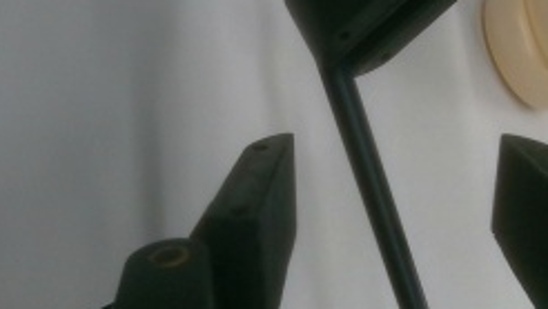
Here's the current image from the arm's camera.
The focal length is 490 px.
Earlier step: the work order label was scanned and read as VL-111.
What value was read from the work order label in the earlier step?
VL-111

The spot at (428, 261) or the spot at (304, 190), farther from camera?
The spot at (428, 261) is further.

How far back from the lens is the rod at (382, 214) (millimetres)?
The rod at (382, 214) sits about 114 millimeters away.

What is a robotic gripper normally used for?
Grasping and holding objects

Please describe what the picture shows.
The picture shows dark gripper parts and a thin dark rod against a pale, whitish surface, with a cream-coloured rounded object partly visible at the edge.

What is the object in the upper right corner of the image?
A cream-coloured round object

